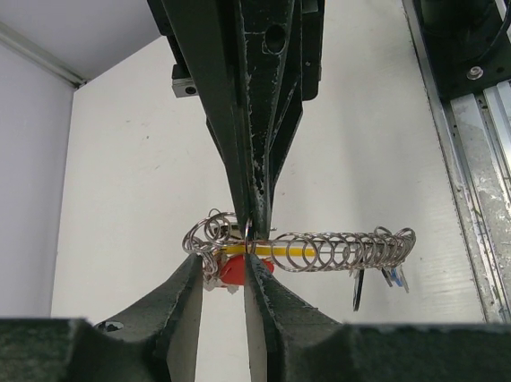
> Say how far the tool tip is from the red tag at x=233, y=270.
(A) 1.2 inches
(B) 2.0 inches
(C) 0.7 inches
A
